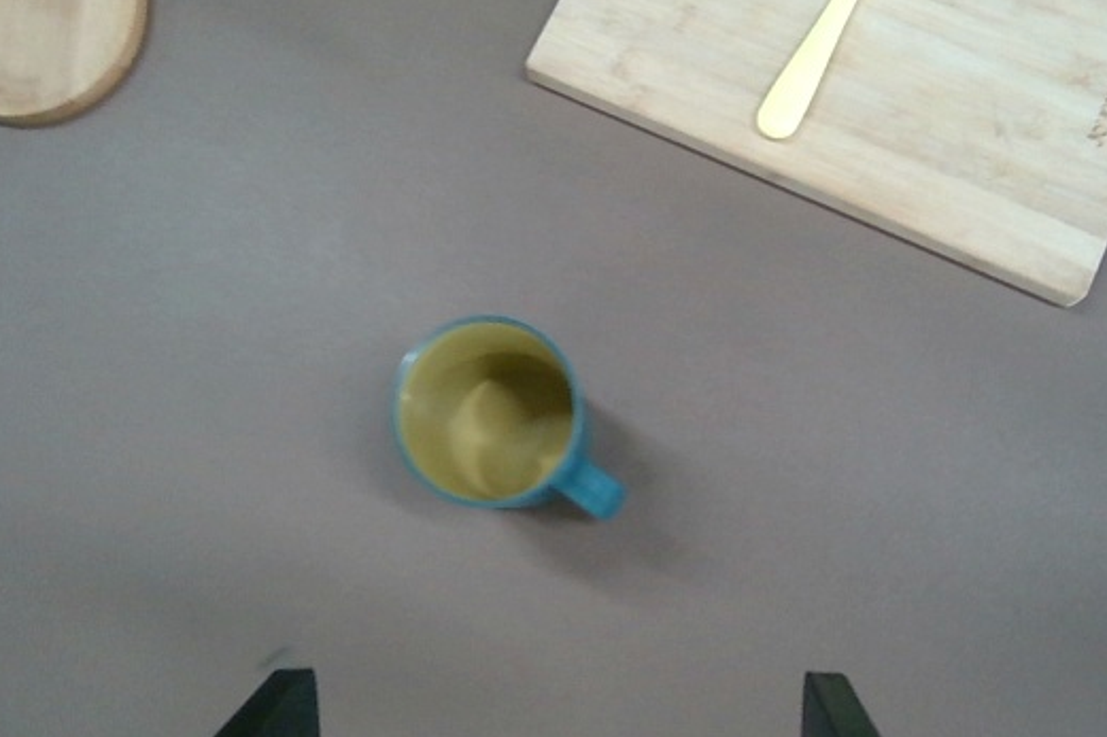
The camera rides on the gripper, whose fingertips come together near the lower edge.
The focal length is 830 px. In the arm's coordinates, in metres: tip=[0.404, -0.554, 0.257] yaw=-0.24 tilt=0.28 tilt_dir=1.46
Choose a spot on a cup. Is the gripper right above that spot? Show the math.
Cup: pixel (489, 410)
Where the gripper would land: (613, 623)
Offset right in the picture ≈ -0.065 m
Offset up in the picture ≈ 0.113 m
Picture right, in the arm's axes = (cos(yaw), sin(yaw)) = (cos(-0.24), sin(-0.24)) = (0.971, -0.238)
Picture up, in the arm's axes = (-sin(yaw), cos(yaw)) = (0.238, 0.971)
Move = offset right × picture right + offset up × picture up = -0.065 × (0.971, -0.238) + 0.113 × (0.238, 0.971) = (-0.036, 0.125) m
Target = tip + move = (0.404, -0.554) + (-0.036, 0.125) = (0.368, -0.429) m
Length of the move = √((-0.036)² + 0.125²) = 0.130 m
Lined up (within 0.02 m)? 0.130 ≥ 0.02, so no
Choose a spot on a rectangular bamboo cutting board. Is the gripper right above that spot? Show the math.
Rectangular bamboo cutting board: pixel (980, 122)
Where the gripper would land: (613, 623)
Offset right in the picture ≈ 0.204 m
Offset up in the picture ≈ 0.263 m
Picture right, in the arm's axes = (cos(yaw), sin(yaw)) = (cos(-0.24), sin(-0.24)) = (0.971, -0.238)
Picture up, in the arm's axes = (-sin(yaw), cos(yaw)) = (0.238, 0.971)
Move = offset right × picture right + offset up × picture up = 0.204 × (0.971, -0.238) + 0.263 × (0.238, 0.971) = (0.261, 0.207) m
Target = tip + move = (0.404, -0.554) + (0.261, 0.207) = (0.665, -0.347) m
Length of the move = √(0.261² + 0.207²) = 0.333 m
Lined up (within 0.02 m)? 0.333 ≥ 0.02, so no
